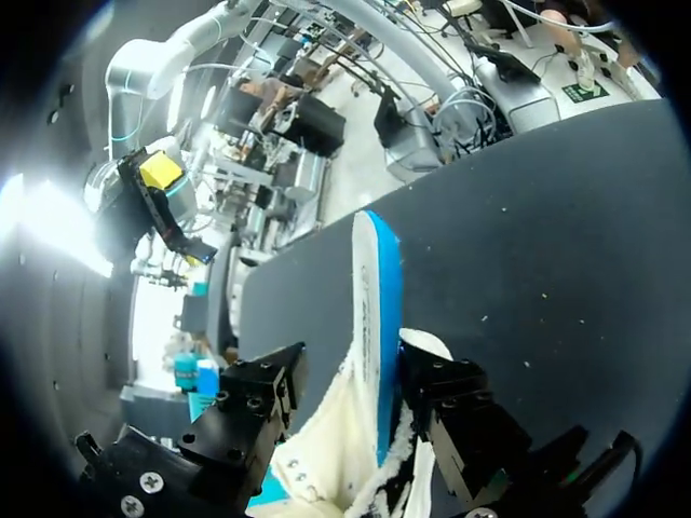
<question>How far into the scene is the point at (243, 230), counting from the camera? In cm, please. Return JSON.</question>
<answer>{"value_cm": 306.4}</answer>
<question>what is distance of the point at (227, 382) to the camera
In cm, please. Return JSON.</question>
<answer>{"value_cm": 7.2}</answer>
<question>I want to know how far the point at (333, 127) is from the camera. In cm, please. Return JSON.</question>
<answer>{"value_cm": 187.8}</answer>
